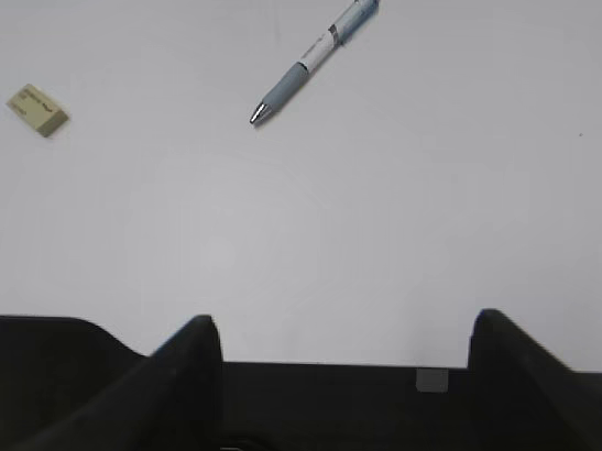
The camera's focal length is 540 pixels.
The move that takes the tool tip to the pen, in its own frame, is 47 mm left, 9 mm up and 267 mm forward.
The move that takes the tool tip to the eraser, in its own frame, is 200 mm left, 5 mm up and 266 mm forward.
